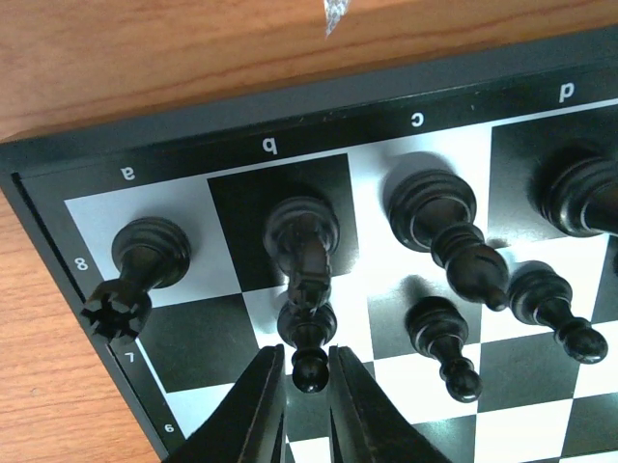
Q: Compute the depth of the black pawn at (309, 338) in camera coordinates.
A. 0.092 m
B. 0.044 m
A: A
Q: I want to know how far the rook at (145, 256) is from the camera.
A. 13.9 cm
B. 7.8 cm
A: B
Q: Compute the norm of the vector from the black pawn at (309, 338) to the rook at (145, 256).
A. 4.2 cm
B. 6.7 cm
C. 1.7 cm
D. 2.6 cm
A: A
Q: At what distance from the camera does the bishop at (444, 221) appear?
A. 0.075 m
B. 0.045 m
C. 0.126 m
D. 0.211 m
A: A
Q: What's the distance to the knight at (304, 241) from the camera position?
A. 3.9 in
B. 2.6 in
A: B
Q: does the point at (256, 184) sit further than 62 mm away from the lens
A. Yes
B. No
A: A
